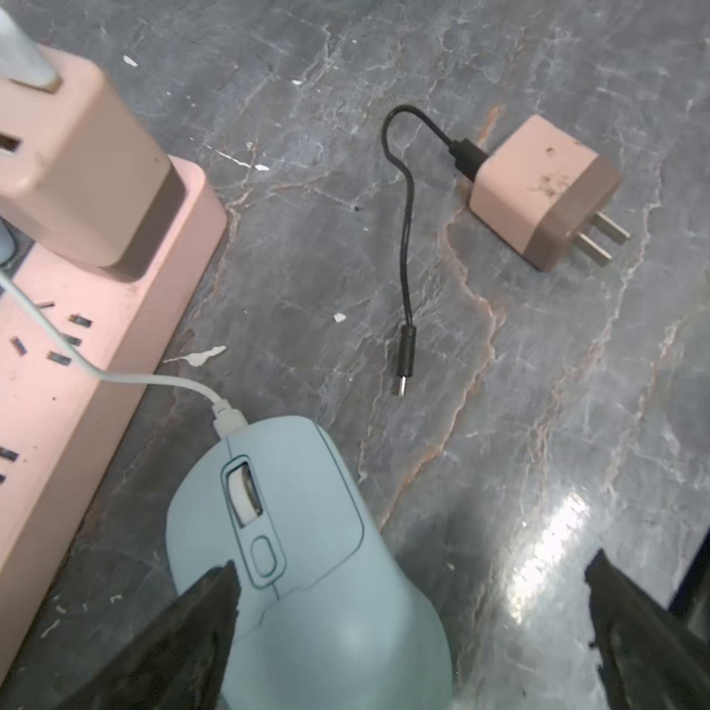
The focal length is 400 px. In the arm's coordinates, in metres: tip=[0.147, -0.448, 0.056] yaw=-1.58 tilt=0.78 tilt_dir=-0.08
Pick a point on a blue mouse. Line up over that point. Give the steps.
Blue mouse: pixel (313, 554)
Going straight down, the gripper lands at: (404, 566)
Error right in the image ≈ -0.026 m
Error up in the image ≈ 0.004 m
Image right, in the arm's axes = (cos(yaw), sin(yaw)) = (cos(-1.58), sin(-1.58)) = (-0.009, -1.000)
Image up, in the arm's axes = (-sin(yaw), cos(yaw)) = (1.000, -0.009)
Move = error right · image right + error up · image up = -0.026 · (-0.009, -1.000) + 0.004 · (1.000, -0.009) = (0.004, 0.026) m
New position = tip + move = (0.147, -0.448) + (0.004, 0.026) = (0.151, -0.422) m
Distance to move = √(0.004² + 0.026²) = 0.026 m
Lined up to begin with (within 0.02 m)? 0.026 ≥ 0.02, so no
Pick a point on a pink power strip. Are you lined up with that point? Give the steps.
Pink power strip: pixel (0, 430)
Going straight down, the gripper lands at: (404, 566)
Error right in the image ≈ -0.123 m
Error up in the image ≈ 0.036 m
Image right, in the arm's axes = (cos(yaw), sin(yaw)) = (cos(-1.58), sin(-1.58)) = (-0.009, -1.000)
Image up, in the arm's axes = (-sin(yaw), cos(yaw)) = (1.000, -0.009)
Move = error right · image right + error up · image up = -0.123 · (-0.009, -1.000) + 0.036 · (1.000, -0.009) = (0.037, 0.123) m
New position = tip + move = (0.147, -0.448) + (0.037, 0.123) = (0.184, -0.325) m
Distance to move = √(0.037² + 0.123²) = 0.128 m
Lined up (within 0.02 m)? 0.128 ≥ 0.02, so no
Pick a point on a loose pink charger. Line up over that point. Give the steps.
Loose pink charger: pixel (538, 190)
Going straight down, the gripper lands at: (404, 566)
Error right in the image ≈ 0.051 m
Error up in the image ≈ 0.121 m
Image right, in the arm's axes = (cos(yaw), sin(yaw)) = (cos(-1.58), sin(-1.58)) = (-0.009, -1.000)
Image up, in the arm's axes = (-sin(yaw), cos(yaw)) = (1.000, -0.009)
Move = error right · image right + error up · image up = 0.051 · (-0.009, -1.000) + 0.121 · (1.000, -0.009) = (0.121, -0.052) m
New position = tip + move = (0.147, -0.448) + (0.121, -0.052) = (0.268, -0.500) m
Distance to move = √(0.121² + (-0.052)²) = 0.132 m
Lined up to begin with (within 0.02 m)? 0.132 ≥ 0.02, so no
